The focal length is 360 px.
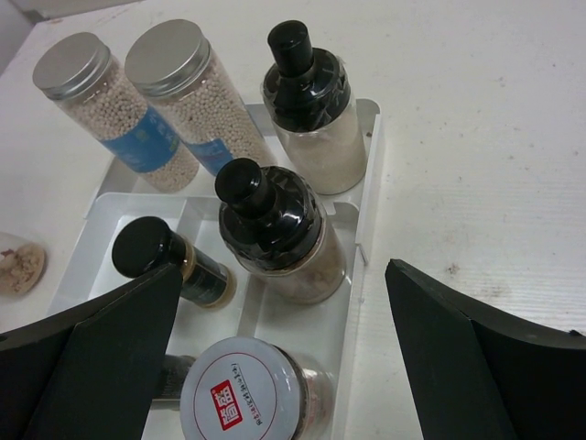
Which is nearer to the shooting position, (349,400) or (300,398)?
(300,398)

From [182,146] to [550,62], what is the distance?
1.148 feet

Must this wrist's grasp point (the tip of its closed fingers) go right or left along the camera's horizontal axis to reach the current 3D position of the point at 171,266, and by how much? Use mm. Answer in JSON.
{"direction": "left", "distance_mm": 43}

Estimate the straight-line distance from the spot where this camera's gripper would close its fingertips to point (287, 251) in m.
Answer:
0.05

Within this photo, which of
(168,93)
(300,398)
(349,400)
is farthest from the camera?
(349,400)

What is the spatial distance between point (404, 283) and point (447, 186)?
0.20 m

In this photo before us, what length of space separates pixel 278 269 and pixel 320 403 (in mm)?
85

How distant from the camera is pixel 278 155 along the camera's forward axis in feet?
1.18

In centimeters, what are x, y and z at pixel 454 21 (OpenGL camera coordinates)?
(16.9, 21.2, -37.5)

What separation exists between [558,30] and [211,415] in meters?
0.43

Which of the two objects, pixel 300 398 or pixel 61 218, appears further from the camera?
pixel 61 218

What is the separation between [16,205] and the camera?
17.61 inches

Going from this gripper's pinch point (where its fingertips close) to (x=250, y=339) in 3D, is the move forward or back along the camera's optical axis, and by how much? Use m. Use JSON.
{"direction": "forward", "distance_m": 0.038}

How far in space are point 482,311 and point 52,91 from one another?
0.30 metres

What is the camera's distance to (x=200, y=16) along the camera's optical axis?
1.696 ft

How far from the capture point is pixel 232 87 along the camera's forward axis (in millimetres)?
265

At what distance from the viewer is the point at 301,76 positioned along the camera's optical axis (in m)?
0.23

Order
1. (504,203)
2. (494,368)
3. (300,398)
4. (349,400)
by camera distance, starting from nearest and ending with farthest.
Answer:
(494,368)
(300,398)
(349,400)
(504,203)

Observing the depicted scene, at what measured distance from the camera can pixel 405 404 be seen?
0.781 feet

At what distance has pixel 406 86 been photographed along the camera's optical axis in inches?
13.96

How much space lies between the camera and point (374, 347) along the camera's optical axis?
0.26 metres

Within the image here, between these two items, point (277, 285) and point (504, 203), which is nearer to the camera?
point (277, 285)

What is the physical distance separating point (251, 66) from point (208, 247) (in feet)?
0.78

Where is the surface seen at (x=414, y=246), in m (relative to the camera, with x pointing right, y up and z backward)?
(0.094, -0.018, -0.283)

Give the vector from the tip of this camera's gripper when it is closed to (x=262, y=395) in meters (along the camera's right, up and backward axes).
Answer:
(-0.011, -0.064, -0.024)

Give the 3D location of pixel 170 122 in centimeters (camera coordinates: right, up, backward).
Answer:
(-8.8, 7.2, -25.5)

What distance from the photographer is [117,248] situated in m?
0.23
